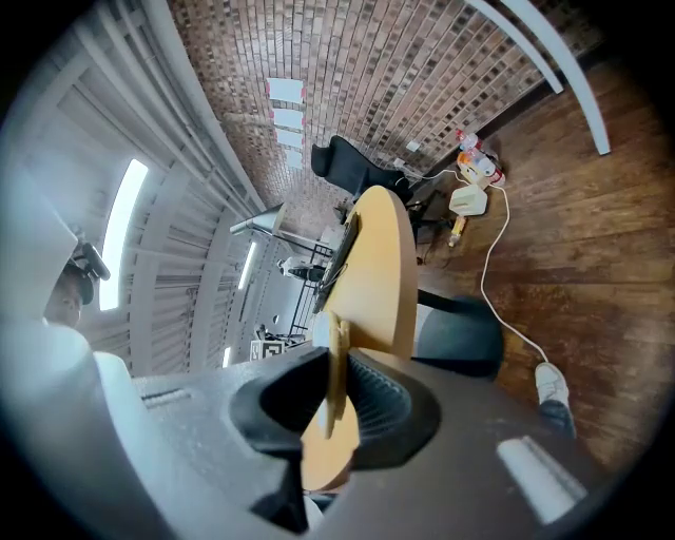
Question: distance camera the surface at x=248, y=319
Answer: Approximately 4.55 m.

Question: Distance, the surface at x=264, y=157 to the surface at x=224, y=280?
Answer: Approximately 3.22 m.

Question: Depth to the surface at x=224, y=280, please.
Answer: Approximately 3.61 m.

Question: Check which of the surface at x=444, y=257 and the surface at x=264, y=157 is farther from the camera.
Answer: The surface at x=264, y=157.

